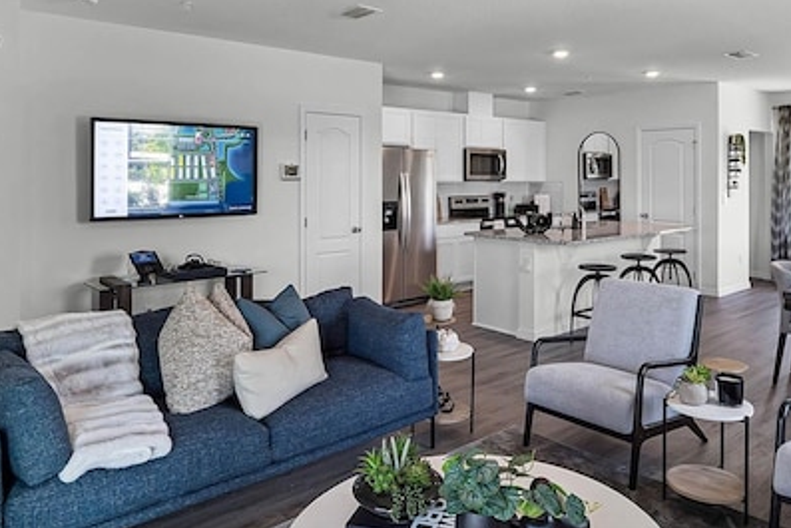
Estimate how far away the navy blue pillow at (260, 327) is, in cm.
330.1
